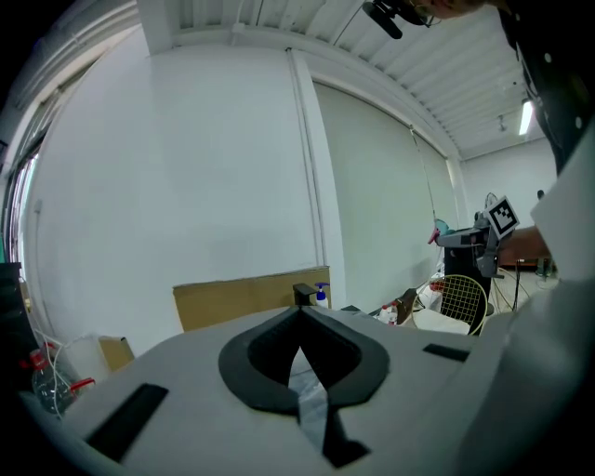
(1) Which is at less depth: the surface at 197,140 or the surface at 407,297?
Solution: the surface at 197,140
(2) I want to know how far the surface at 363,138 is from the camera. Measure in cm.
Solution: roughly 101.0 cm
(3) Which has the larger depth value, the surface at 397,150 or the surface at 384,254?
Solution: the surface at 397,150
(4) What's the distance from my viewpoint to the surface at 324,108? Measure in cm.
Solution: roughly 89.3 cm
(5) Can you tell how far the surface at 378,210 is from the camera? Measure in cm.
Solution: roughly 98.6 cm
(6) For the log: distance between the surface at 378,210 and the surface at 363,138? Measure in cm.
Solution: roughly 66.4 cm
(7) Please estimate how far the surface at 197,140 lies from the surface at 384,254. Measure in cm.
Solution: roughly 133.7 cm
